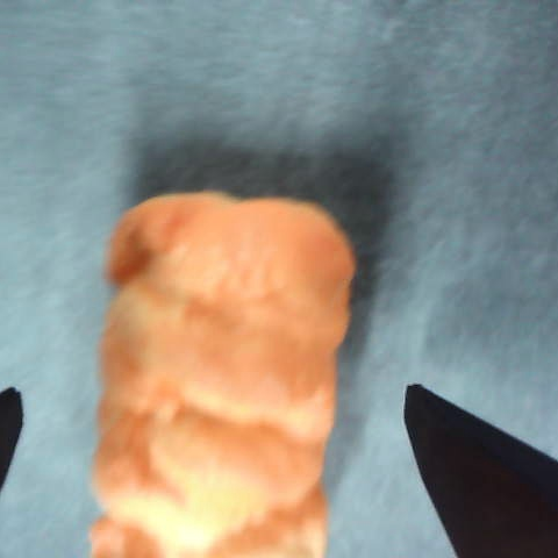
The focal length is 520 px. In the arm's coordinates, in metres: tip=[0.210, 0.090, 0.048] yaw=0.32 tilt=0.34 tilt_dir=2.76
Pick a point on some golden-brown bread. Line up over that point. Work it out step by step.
Golden-brown bread: at (220, 384)
Where the gripper would land: (217, 403)
Offset right in the picture ≈ 0.005 m
Offset up in the picture ≈ 0.011 m
Picture right, in the arm's axes = (cos(yaw), sin(yaw)) = (cos(0.32), sin(0.32)) = (0.949, 0.315)
Picture up, in the arm's axes = (-sin(yaw), cos(yaw)) = (-0.315, 0.949)
Move = offset right × picture right + offset up × picture up = 0.005 × (0.949, 0.315) + 0.011 × (-0.315, 0.949) = (0.001, 0.012) m
New position = tip + move = (0.210, 0.090) + (0.001, 0.012) = (0.211, 0.102) m
Length of the move = √(0.001² + 0.012²) = 0.012 m
Lined up before the move (within 0.02 m)? 0.012 < 0.02, so yes
